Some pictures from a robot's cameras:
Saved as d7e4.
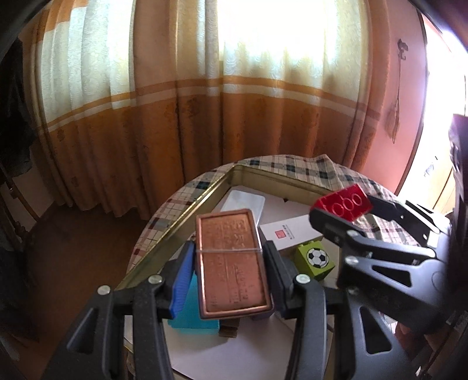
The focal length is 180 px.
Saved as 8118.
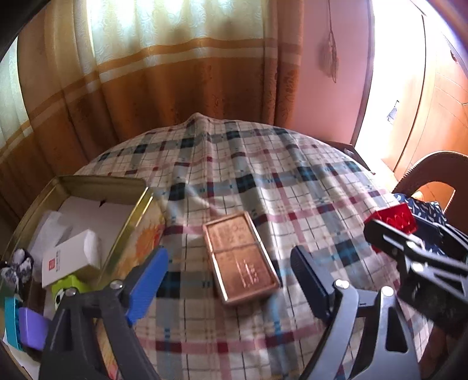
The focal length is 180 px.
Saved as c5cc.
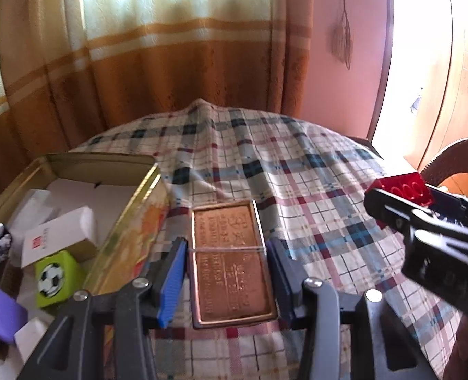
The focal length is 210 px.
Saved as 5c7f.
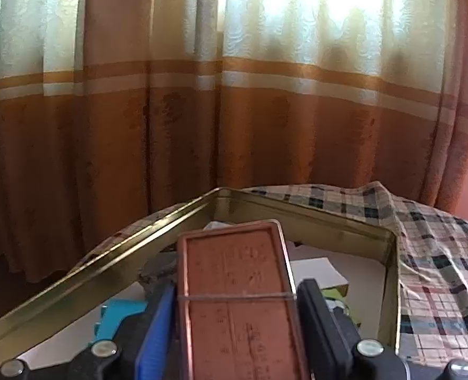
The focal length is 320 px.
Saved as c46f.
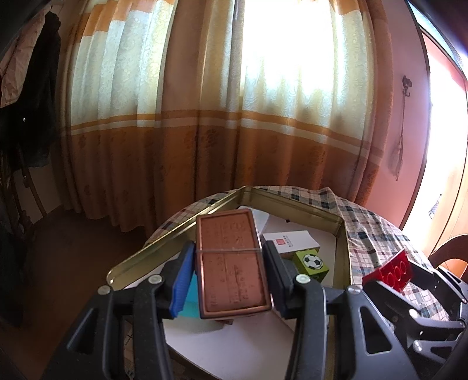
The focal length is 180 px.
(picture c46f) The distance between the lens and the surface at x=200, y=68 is 22 inches.
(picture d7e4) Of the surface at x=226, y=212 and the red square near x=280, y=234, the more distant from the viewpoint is the red square near x=280, y=234.
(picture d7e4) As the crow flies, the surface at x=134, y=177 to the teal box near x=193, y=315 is 33 inches.
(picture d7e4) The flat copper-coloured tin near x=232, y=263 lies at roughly 4 inches from the camera.
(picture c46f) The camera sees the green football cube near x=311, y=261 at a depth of 7 inches.
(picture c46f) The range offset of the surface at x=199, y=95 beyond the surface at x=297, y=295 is 22 inches.
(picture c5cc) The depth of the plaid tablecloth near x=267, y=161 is 10 inches.
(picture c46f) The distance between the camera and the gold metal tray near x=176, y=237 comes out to 8 inches.
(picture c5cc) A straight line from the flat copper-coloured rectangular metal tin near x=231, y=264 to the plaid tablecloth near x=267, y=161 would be 6 inches long.
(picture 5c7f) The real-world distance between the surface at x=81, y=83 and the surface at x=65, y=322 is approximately 24 inches.
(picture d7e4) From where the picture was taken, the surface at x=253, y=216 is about 5 inches away.
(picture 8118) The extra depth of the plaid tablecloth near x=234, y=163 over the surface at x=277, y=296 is 4 inches.
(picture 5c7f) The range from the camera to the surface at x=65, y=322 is 7 inches.
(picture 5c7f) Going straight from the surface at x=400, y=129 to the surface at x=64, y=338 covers 29 inches.
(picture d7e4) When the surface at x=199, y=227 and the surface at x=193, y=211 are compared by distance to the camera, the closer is the surface at x=199, y=227.
